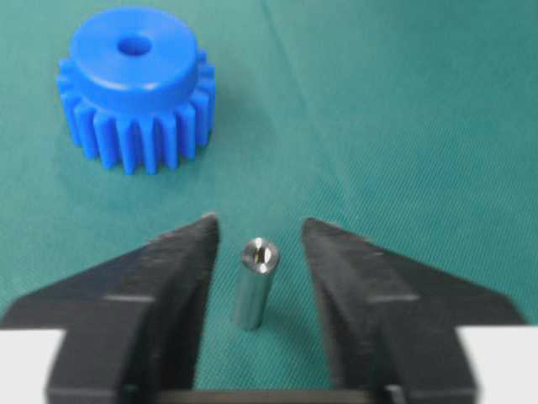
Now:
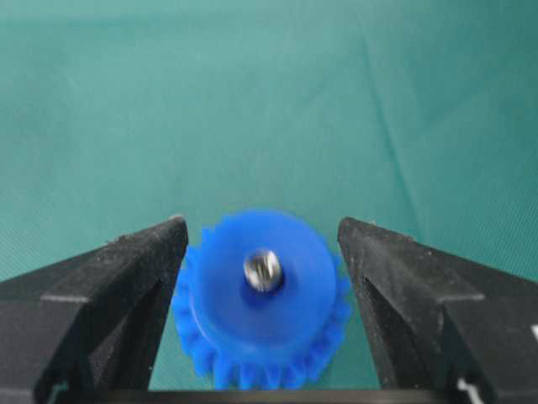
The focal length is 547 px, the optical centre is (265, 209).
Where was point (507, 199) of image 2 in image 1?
[365, 42]
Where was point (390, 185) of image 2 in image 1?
[265, 32]
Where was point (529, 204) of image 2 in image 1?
[384, 46]
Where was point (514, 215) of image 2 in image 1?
[371, 53]
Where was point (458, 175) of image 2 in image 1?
[324, 26]
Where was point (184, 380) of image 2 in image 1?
[79, 165]
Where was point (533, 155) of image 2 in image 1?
[388, 13]
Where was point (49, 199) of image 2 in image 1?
out of view
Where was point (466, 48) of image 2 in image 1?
out of view
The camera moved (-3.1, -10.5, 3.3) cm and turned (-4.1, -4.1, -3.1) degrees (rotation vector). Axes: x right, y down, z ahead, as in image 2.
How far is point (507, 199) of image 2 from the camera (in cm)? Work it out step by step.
Same point in image 1: (365, 42)
Lens distortion: small
With the camera's turn undone = (365, 42) rotated by (4.1, 4.1, 3.1) degrees = (420, 2)
Disparity in y = 2 - 199 = -197 px
Pixels from centre = 2 - 209 = -207 px
Depth = (focal length × move down - pixels from centre × move ahead) / disparity = (547 × (-10.5) - (-207) × 3.3) / (-197) = (-5743.5 - (-683.1)) / (-197) = -5060.4 / (-197) = 25.7 cm
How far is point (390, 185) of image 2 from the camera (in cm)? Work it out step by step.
Same point in image 1: (265, 32)
Lens distortion: small
With the camera's turn undone = (265, 32) rotated by (4.1, 4.1, 3.1) degrees = (316, -12)
Disparity in y = -12 - 185 = -197 px
Pixels from centre = -12 - 209 = -221 px
Depth = (focal length × move down - pixels from centre × move ahead) / disparity = (547 × (-10.5) - (-221) × 3.3) / (-197) = (-5743.5 - (-729.3)) / (-197) = -5014.2 / (-197) = 25.5 cm
